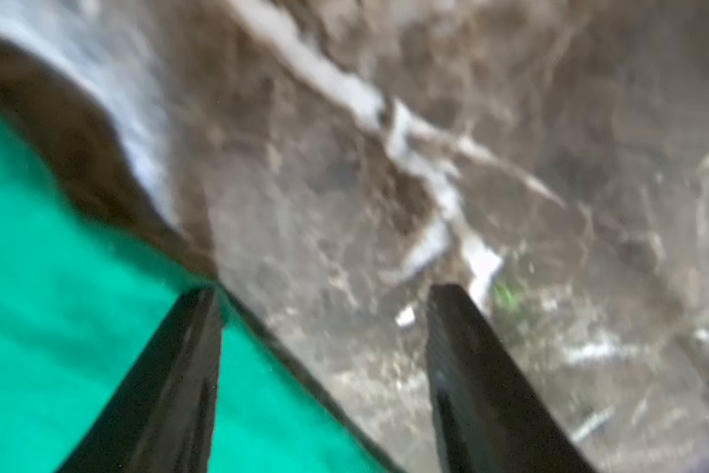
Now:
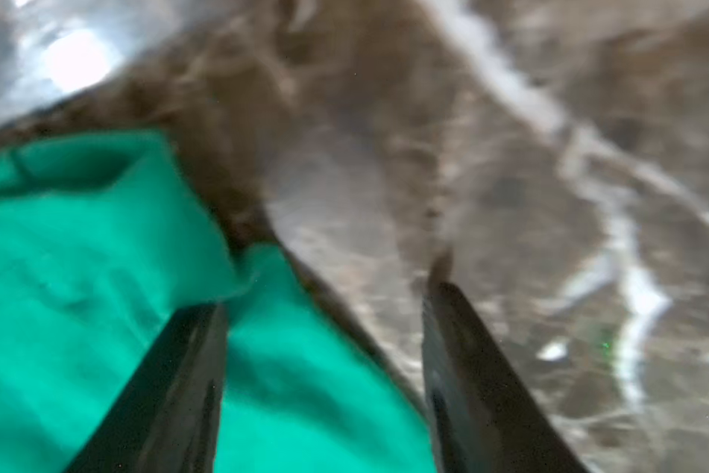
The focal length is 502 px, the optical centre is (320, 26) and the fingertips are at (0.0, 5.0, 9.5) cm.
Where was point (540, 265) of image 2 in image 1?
[380, 240]
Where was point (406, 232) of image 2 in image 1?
[243, 222]
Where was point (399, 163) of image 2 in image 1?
[224, 155]
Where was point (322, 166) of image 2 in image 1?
[141, 165]
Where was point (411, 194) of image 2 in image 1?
[242, 185]
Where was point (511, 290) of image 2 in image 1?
[356, 266]
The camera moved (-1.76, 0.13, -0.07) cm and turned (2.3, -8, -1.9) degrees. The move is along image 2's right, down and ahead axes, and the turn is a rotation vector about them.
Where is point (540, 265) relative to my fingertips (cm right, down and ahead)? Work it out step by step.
Match in image 1: (380, 240)
Lens distortion: small
Without the rotation = (380, 240) rotated by (-2.3, 8, 1.9) degrees = (447, 273)
Disparity in x = 447 - 540 = -93 px
Pixels from centre = 447 - 320 = 127 px
Depth = (focal length * move right - pixels from centre * move ahead) / disparity = (502 * (-1.76) - 127 * (-0.07)) / (-93) = (-883.52 - (-8.89)) / (-93) = -874.63 / (-93) = 9.4 cm
Right of the camera ≈ 4.1 cm
Down from the camera ≈ 4.2 cm
From the fingertips = (right, down, depth) - fingertips = (4.1, 4.2, 9.4) - (0.0, 5.0, 9.5) = (4.1, -0.8, -0.1) cm
Between the fingers? maybe
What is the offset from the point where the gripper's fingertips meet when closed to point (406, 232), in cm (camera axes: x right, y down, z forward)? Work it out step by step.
Match in image 1: (243, 222)
Lens distortion: small
Without the rotation = (243, 222) rotated by (-2.3, 8, 1.9) degrees = (306, 241)
Disparity in x = 306 - 406 = -100 px
Pixels from centre = 306 - 320 = -14 px
Depth = (focal length * move right - pixels from centre * move ahead) / disparity = (502 * (-1.76) - (-14) * (-0.07)) / (-100) = (-883.52 - 0.98) / (-100) = -884.5 / (-100) = 8.8 cm
Right of the camera ≈ 1.5 cm
Down from the camera ≈ 3.4 cm
From the fingertips = (right, down, depth) - fingertips = (1.5, 3.4, 8.8) - (0.0, 5.0, 9.5) = (1.5, -1.6, -0.7) cm
Between the fingers? maybe
